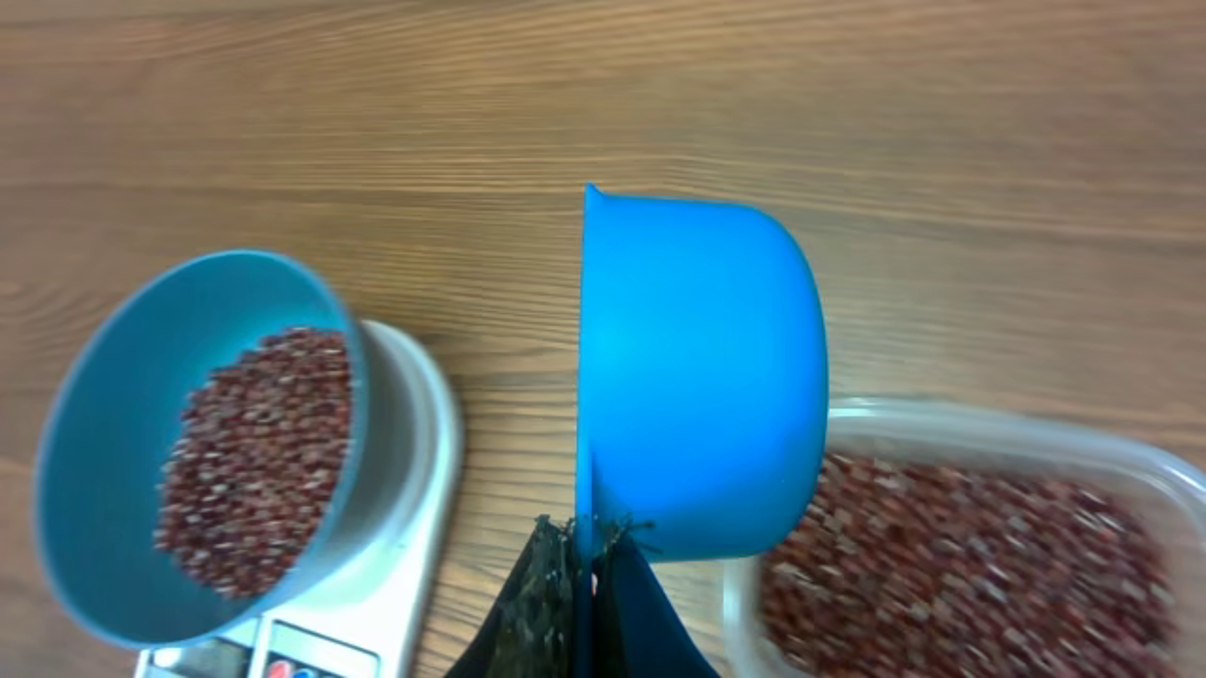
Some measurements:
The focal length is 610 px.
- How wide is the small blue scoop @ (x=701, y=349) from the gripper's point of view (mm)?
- About 45 millimetres.
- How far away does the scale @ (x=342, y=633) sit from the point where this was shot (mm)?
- About 298 millimetres.
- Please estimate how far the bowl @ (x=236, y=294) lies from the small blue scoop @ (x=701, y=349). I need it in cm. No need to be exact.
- Roughly 28 centimetres.
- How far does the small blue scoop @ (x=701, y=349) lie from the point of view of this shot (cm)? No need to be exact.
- Depth: 11 centimetres.
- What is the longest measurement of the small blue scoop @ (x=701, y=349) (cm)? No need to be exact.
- Roughly 7 centimetres.
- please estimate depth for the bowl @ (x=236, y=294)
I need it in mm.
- 304 millimetres, roughly.
